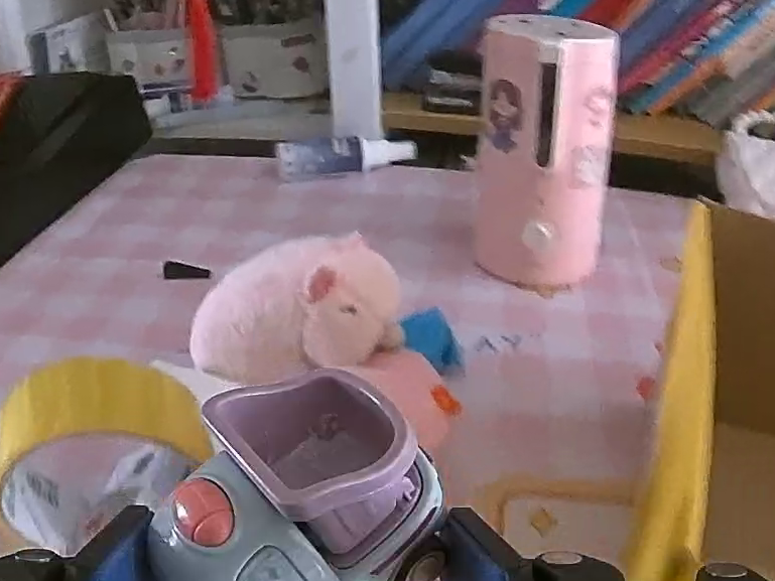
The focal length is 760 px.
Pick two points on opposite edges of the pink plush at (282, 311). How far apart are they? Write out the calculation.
Real span ≈ 10.0 cm
Opposite edges: (191, 329), (399, 288)
Span in pixels = sqrt((399 - 191)^2 + (329 - 288)^2) = 212 px
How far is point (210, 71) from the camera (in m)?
0.652
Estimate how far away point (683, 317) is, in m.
0.274
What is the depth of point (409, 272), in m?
0.492
